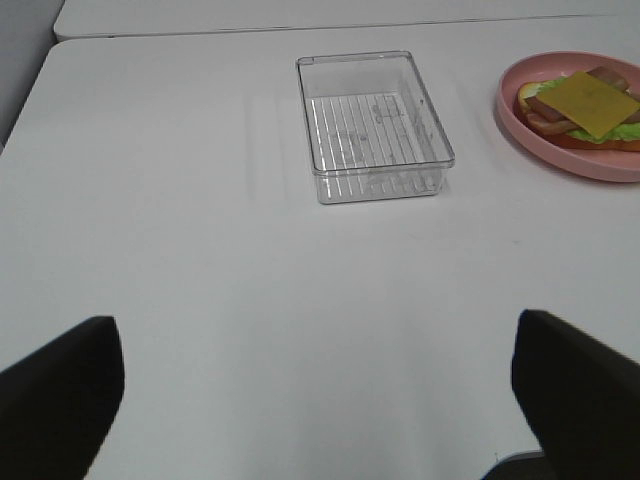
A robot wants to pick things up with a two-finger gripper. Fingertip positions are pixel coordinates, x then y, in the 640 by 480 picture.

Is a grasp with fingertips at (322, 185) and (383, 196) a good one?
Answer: No

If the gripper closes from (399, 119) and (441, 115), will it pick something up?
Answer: Yes

